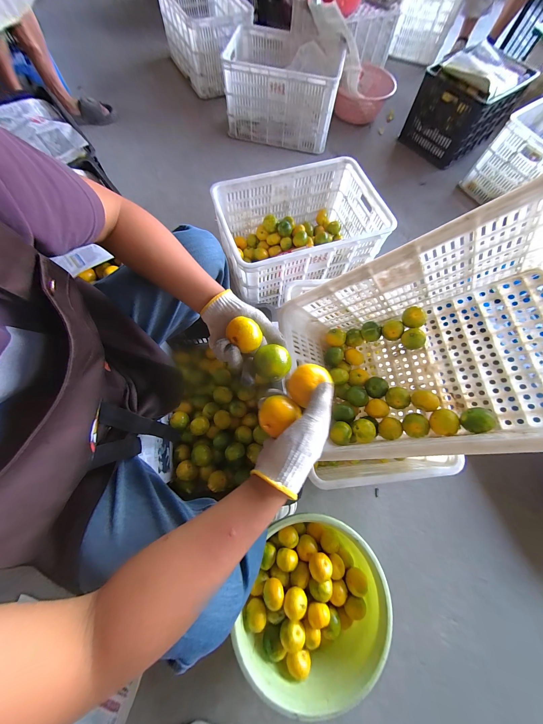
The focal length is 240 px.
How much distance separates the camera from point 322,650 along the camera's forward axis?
2.037 ft

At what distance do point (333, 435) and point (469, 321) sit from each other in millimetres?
425

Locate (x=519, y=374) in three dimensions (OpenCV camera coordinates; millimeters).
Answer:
(524, 27, 505)

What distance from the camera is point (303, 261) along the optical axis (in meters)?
0.762

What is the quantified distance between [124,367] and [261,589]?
63.9cm

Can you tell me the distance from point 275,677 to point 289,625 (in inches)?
4.35

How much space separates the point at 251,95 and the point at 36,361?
154.1cm

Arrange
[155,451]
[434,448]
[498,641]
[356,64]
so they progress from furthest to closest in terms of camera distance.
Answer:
1. [356,64]
2. [498,641]
3. [155,451]
4. [434,448]

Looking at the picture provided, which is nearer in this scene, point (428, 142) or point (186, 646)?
point (186, 646)

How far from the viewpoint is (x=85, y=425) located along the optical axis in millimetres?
252

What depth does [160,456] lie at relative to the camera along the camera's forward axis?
1.940ft

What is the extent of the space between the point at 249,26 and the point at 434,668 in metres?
2.505

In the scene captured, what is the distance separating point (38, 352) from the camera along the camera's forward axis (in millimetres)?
213

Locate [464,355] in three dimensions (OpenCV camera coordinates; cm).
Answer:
(45.8, -1.6, 56.8)

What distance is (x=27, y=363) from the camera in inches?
8.06

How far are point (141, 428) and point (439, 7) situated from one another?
2855 mm

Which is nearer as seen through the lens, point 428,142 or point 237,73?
point 237,73

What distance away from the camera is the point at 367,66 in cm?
131.8

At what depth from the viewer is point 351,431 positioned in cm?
58.7

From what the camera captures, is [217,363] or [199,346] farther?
[199,346]

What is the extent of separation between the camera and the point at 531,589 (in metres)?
0.723

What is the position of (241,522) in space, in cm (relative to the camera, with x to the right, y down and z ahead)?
(-3.0, 16.4, 24.4)

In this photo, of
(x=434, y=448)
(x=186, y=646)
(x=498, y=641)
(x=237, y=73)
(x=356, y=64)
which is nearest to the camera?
(x=186, y=646)
